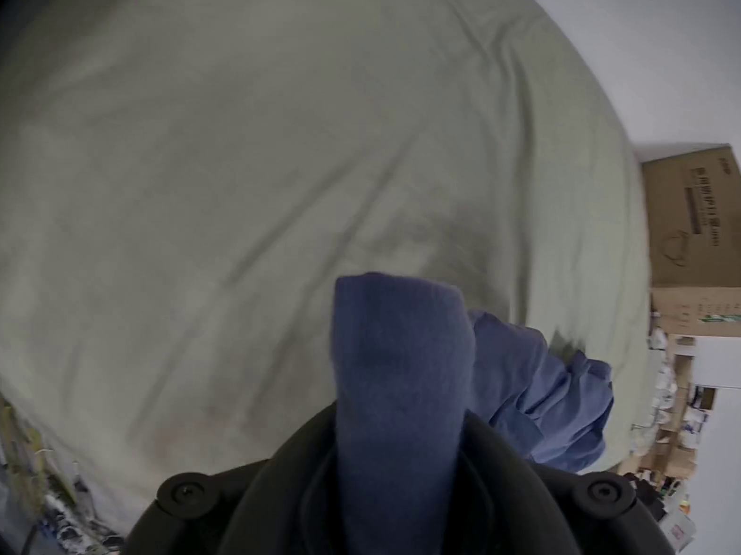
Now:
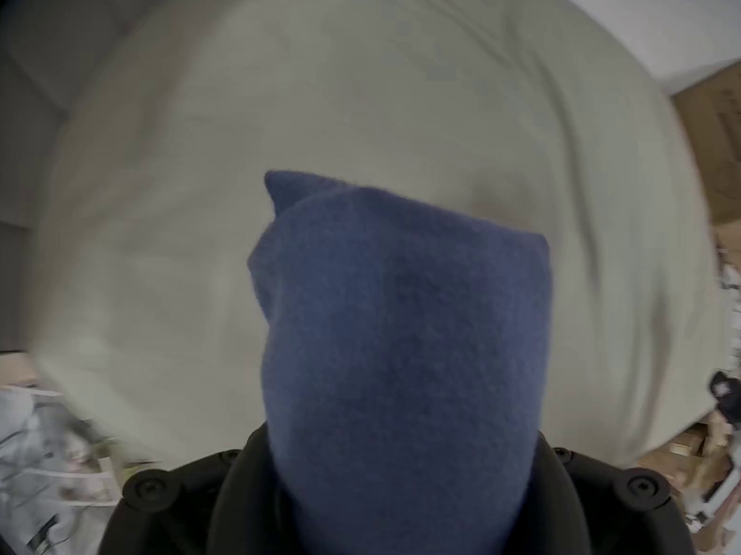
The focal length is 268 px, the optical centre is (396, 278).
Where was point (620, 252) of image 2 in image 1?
[545, 265]
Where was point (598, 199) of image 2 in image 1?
[531, 200]
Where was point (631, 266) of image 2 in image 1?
[554, 285]
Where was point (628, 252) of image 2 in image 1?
[555, 269]
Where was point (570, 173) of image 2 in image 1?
[505, 161]
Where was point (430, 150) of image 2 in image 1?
[346, 75]
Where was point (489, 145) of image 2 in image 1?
[417, 96]
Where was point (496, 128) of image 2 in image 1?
[434, 86]
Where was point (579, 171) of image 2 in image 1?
[517, 165]
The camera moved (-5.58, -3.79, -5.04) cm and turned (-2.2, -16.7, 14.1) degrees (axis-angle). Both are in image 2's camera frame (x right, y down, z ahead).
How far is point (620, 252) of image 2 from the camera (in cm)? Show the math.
Same point in image 1: (545, 265)
Lens distortion: too large to triangulate
Depth ≈ 25.4 cm
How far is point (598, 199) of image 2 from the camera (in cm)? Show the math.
Same point in image 1: (531, 200)
Lens distortion: too large to triangulate
Depth ≈ 25.2 cm
